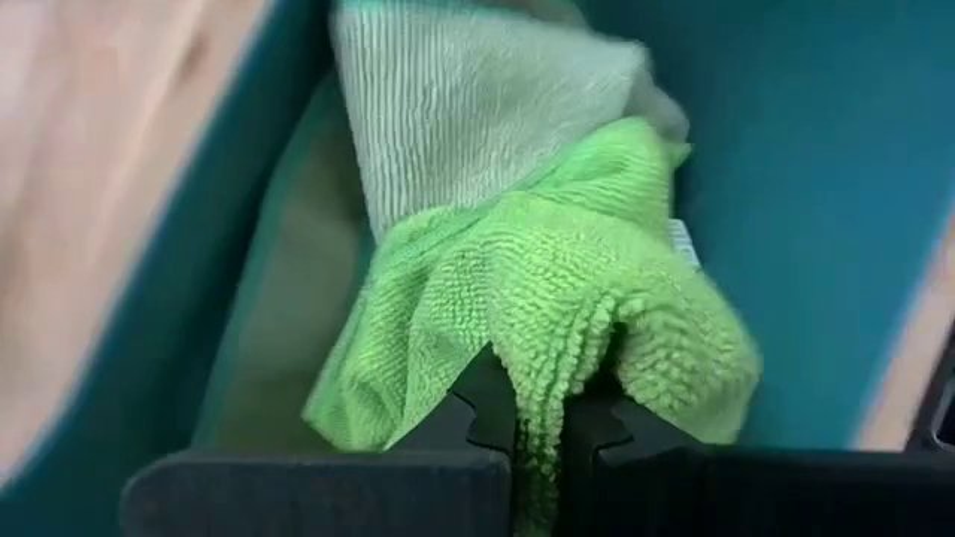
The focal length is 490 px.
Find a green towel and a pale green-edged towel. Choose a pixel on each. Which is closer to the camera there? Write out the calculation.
Green towel: at (518, 273), depth ≈ 9.3 cm
Pale green-edged towel: at (482, 87), depth ≈ 16.1 cm
Depths: 9.3 < 16.1
Closer: green towel
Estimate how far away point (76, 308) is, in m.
0.178
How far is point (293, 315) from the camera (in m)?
0.190
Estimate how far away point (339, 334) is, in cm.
19.7
